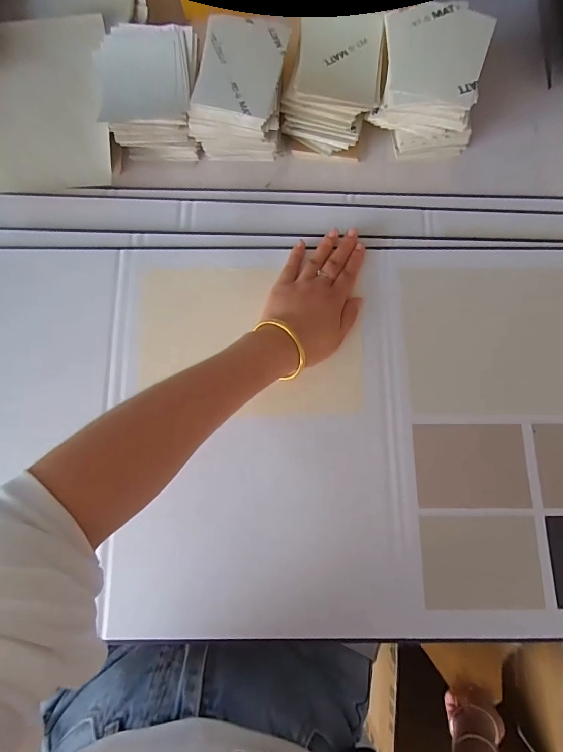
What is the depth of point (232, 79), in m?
0.358
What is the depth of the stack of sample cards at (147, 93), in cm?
40.2
